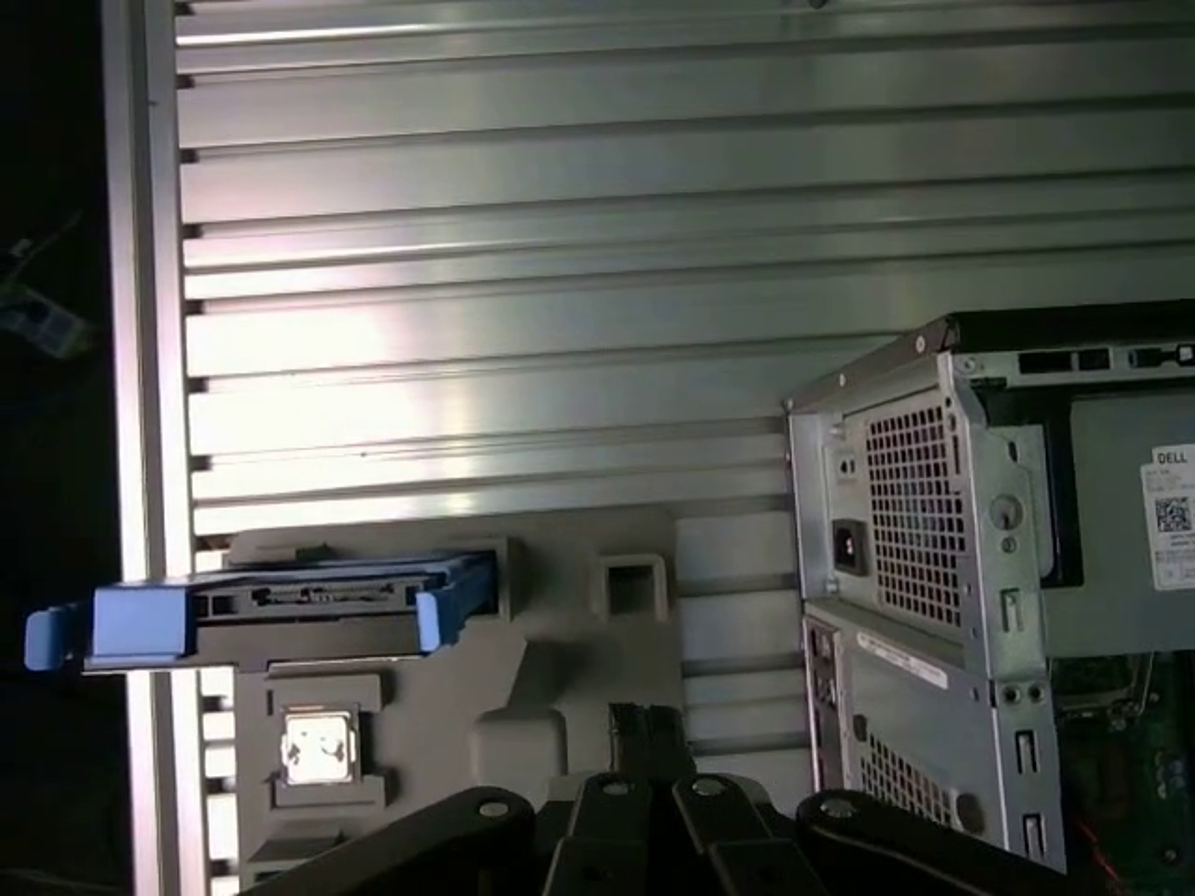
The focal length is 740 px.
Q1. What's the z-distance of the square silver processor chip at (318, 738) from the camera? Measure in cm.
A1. 34.3

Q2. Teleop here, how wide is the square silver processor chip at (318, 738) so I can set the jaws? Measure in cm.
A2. 3.5

